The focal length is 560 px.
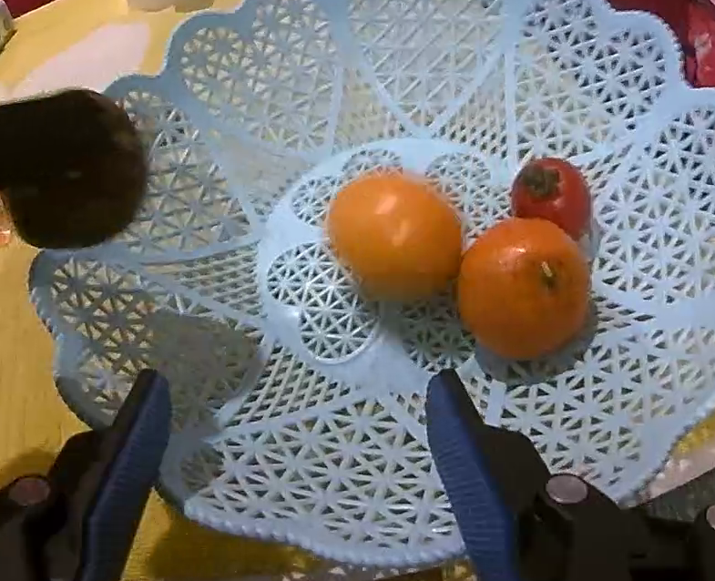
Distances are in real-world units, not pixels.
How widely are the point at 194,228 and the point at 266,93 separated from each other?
0.208ft

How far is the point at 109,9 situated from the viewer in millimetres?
454

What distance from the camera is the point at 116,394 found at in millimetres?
127

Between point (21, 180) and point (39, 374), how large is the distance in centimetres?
12.0

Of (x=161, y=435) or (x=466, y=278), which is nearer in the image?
(x=161, y=435)

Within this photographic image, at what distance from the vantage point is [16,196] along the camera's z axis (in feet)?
0.35

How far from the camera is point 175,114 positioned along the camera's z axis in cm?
19.4

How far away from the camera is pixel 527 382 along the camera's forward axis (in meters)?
0.15

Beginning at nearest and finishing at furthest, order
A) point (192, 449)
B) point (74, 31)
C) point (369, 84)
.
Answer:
1. point (192, 449)
2. point (369, 84)
3. point (74, 31)

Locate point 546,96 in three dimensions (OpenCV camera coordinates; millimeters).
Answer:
(74, -72, 197)

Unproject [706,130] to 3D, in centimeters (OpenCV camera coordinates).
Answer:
(10.8, -4.5, 14.2)

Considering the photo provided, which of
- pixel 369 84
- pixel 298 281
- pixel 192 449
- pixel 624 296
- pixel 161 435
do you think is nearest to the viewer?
pixel 161 435

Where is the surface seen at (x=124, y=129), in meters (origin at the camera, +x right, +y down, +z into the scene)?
(-0.055, -0.038, 0.120)

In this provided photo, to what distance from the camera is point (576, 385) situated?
14.3 cm

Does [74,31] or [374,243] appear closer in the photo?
[374,243]

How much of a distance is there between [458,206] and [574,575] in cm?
15.3

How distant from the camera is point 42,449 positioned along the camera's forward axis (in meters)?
0.17

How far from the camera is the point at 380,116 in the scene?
0.22 meters

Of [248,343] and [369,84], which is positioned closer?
[248,343]

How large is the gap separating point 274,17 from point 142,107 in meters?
0.07

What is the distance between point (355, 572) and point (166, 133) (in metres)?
0.16

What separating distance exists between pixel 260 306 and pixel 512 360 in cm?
8.3

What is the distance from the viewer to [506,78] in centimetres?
20.5
